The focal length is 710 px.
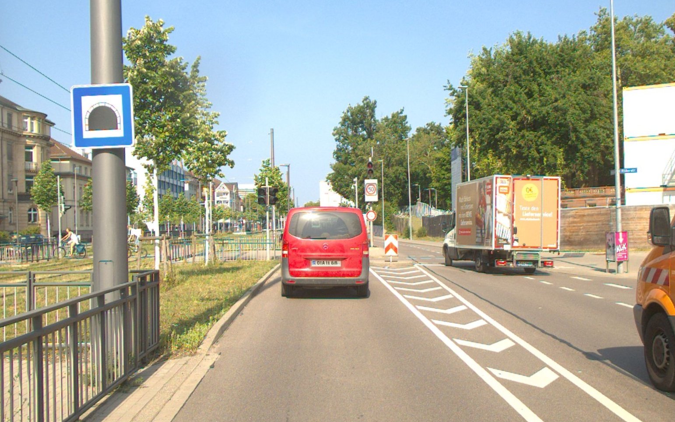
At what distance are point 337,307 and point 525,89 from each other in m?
46.6

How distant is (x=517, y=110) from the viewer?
5480cm

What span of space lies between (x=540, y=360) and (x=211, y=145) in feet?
62.1

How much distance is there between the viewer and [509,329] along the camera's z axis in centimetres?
1025

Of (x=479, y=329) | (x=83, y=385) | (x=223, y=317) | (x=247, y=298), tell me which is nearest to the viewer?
(x=83, y=385)

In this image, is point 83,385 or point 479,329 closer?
point 83,385

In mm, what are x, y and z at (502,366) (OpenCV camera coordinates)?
(1788, 1600, 7648)

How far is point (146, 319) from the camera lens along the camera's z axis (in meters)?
7.49

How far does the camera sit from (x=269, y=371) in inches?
291

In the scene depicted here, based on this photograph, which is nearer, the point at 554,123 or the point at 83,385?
the point at 83,385

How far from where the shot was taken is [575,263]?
2591 cm

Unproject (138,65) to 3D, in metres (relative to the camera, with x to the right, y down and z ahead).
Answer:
(-4.60, -3.20, 16.30)

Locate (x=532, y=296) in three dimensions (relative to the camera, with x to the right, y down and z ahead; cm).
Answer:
(412, 171, 1495)

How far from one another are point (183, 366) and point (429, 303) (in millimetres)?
7136

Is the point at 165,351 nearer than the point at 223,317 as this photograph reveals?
Yes

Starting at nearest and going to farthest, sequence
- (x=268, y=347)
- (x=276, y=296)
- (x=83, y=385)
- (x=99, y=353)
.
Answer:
(x=83, y=385) < (x=99, y=353) < (x=268, y=347) < (x=276, y=296)

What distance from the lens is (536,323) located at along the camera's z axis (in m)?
10.8

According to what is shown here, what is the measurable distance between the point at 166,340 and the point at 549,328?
17.8 feet

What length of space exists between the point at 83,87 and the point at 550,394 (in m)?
5.28

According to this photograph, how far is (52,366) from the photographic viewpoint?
4.78 metres

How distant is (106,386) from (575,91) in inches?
2105

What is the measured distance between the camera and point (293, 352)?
8.55 m

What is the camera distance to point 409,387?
22.1 feet
